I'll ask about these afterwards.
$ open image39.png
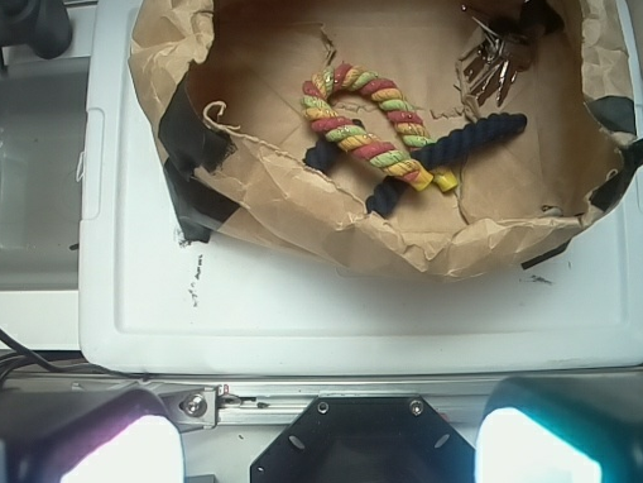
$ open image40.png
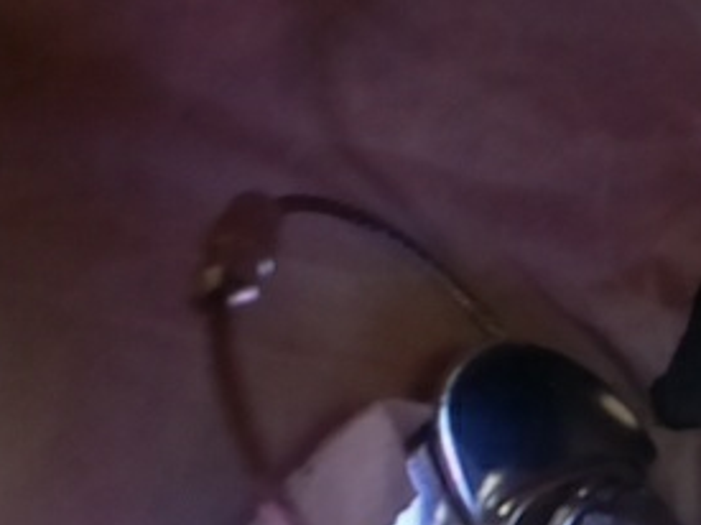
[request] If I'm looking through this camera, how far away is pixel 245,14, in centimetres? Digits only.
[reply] 7.7
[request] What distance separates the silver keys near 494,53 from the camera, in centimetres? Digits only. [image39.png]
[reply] 30.0
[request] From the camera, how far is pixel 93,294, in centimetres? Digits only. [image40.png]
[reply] 7.4
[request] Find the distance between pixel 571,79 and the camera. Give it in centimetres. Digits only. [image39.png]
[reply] 28.1
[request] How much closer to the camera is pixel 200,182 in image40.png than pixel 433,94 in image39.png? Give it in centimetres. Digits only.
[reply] 22.5
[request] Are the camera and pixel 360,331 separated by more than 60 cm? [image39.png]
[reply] no
